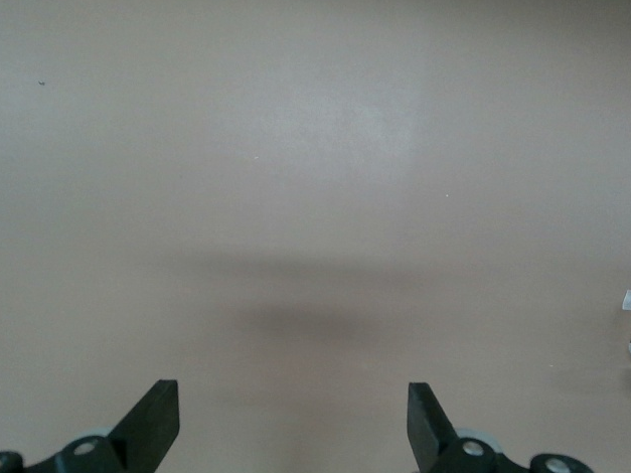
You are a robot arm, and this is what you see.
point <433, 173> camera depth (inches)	21.4
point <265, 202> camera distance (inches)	21.8
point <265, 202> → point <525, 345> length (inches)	17.3
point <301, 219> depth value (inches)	21.9
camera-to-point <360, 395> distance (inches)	23.2
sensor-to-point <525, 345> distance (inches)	22.6
